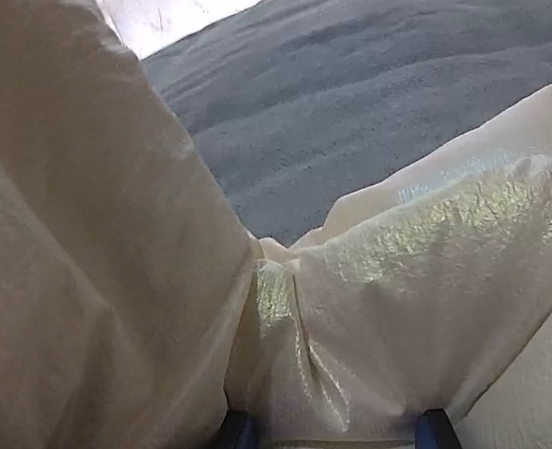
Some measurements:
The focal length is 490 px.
farther from lens, pixel (x=445, y=437) or pixel (x=274, y=399): pixel (x=274, y=399)
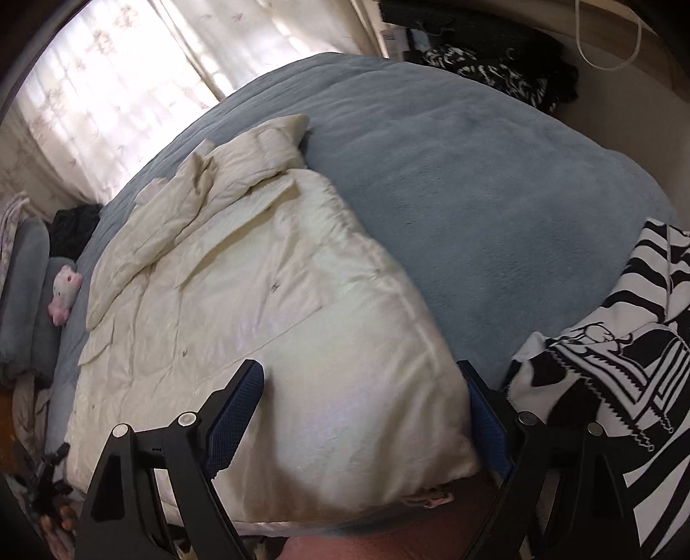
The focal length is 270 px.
farther from lens, pixel (x=229, y=283) or pixel (x=197, y=190): pixel (x=197, y=190)
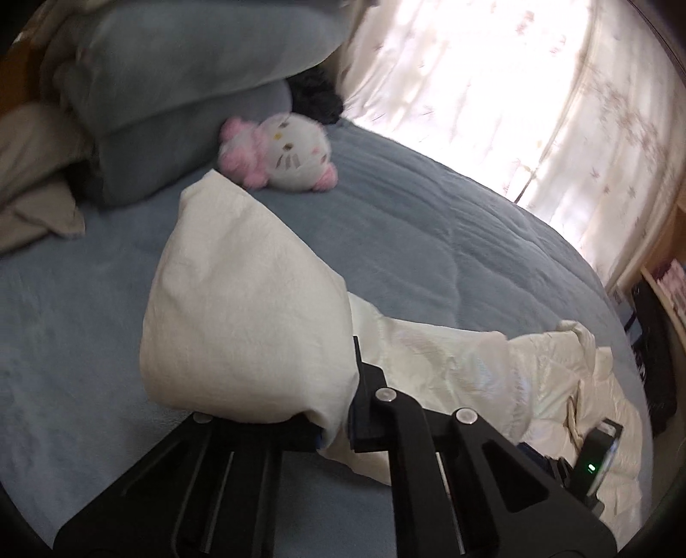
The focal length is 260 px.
farther from lens, pixel (x=491, y=227) or pixel (x=473, y=257): pixel (x=491, y=227)
